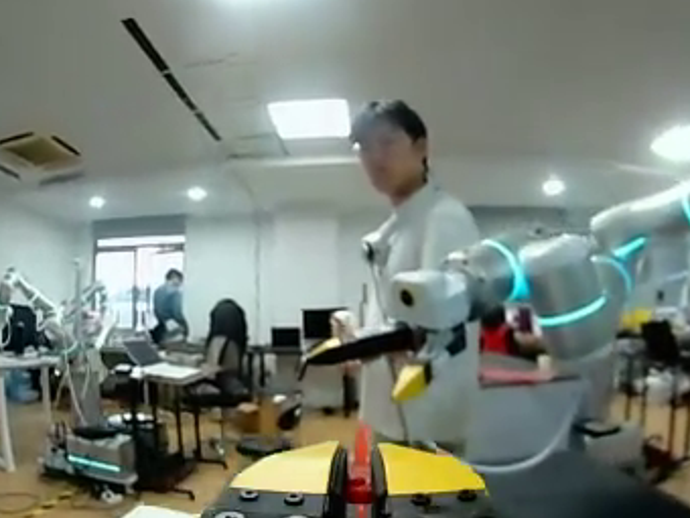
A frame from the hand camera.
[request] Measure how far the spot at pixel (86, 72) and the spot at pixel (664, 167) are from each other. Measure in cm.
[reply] 583 cm
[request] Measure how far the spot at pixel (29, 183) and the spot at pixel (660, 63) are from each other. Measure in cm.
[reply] 602 cm
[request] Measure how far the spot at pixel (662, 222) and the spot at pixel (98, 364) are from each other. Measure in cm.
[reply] 308 cm
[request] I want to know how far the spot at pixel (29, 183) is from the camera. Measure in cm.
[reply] 386 cm
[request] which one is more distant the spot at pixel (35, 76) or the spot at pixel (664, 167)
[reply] the spot at pixel (664, 167)
